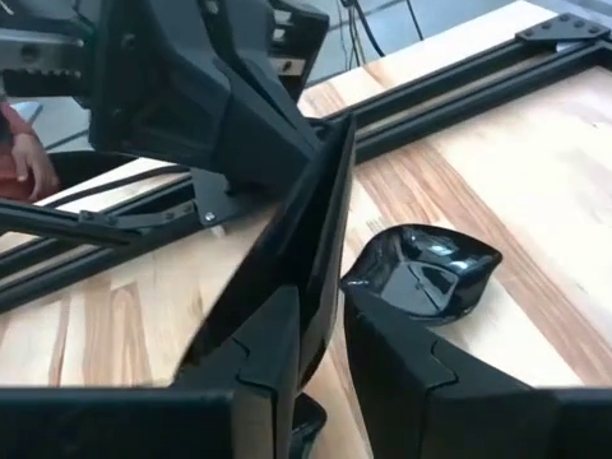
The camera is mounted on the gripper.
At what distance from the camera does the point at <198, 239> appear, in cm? about 41.4 cm
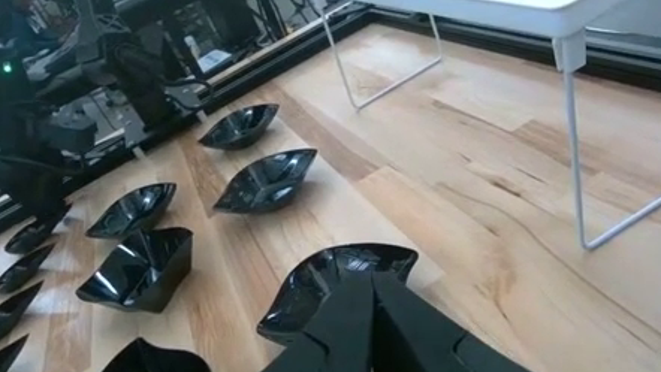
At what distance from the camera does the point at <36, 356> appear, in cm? about 43.0 cm
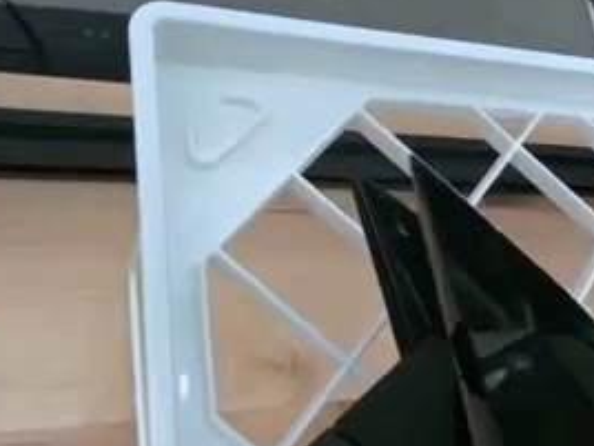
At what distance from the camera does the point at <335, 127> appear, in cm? about 17.2 cm
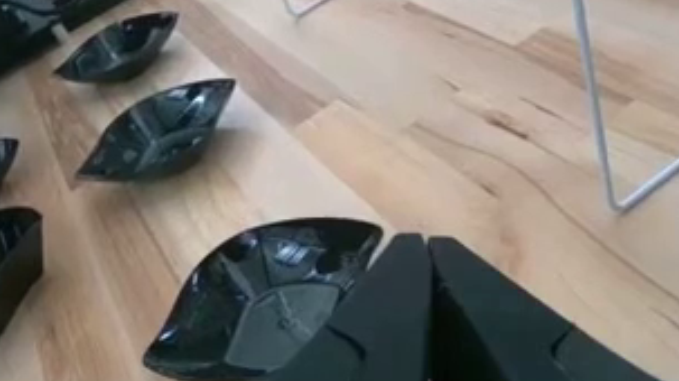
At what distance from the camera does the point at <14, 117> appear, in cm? about 62.0 cm
